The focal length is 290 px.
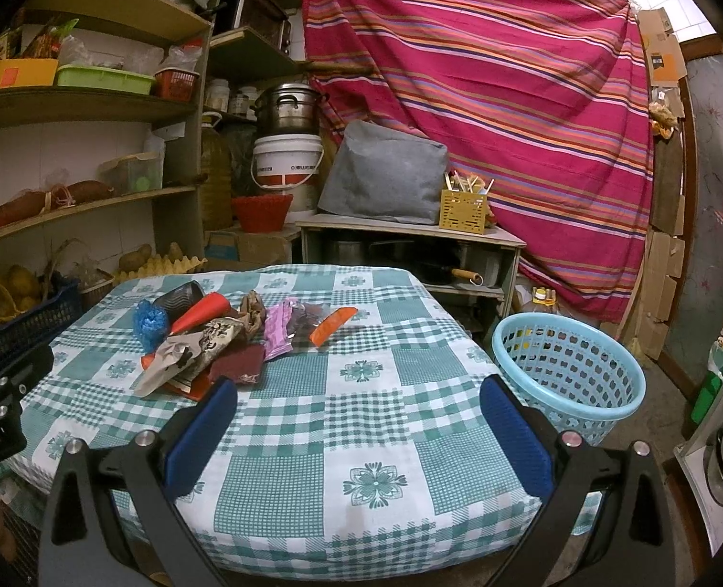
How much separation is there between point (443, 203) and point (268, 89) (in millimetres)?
841

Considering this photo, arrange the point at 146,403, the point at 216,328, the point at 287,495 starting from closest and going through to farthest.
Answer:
1. the point at 287,495
2. the point at 146,403
3. the point at 216,328

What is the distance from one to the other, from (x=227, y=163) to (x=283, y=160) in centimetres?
24.1

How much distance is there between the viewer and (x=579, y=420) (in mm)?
227

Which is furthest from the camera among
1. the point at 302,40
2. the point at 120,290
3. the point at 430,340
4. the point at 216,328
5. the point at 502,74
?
the point at 302,40

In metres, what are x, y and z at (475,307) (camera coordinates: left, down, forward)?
(-0.487, 0.059, 1.188)

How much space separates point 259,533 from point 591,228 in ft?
5.106

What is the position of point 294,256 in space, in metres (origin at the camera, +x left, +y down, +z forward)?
(0.226, -0.127, 0.978)

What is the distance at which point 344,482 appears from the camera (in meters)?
0.189

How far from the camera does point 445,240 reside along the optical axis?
3.634 feet

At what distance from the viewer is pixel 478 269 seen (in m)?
0.997

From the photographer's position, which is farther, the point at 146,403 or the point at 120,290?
the point at 120,290

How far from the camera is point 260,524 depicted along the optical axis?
0.483 ft

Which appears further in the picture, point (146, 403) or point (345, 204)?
point (345, 204)

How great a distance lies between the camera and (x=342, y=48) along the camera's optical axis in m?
1.022

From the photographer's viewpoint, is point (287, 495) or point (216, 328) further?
point (216, 328)

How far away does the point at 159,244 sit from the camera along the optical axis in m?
0.943

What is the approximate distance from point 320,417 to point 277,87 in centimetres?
120.5

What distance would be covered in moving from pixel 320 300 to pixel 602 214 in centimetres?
138.7

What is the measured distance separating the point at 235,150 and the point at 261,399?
3.966ft

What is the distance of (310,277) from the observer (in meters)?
0.613

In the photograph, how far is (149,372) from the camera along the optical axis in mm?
246

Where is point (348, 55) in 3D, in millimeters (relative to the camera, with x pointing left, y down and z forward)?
(56, -1107, 1034)
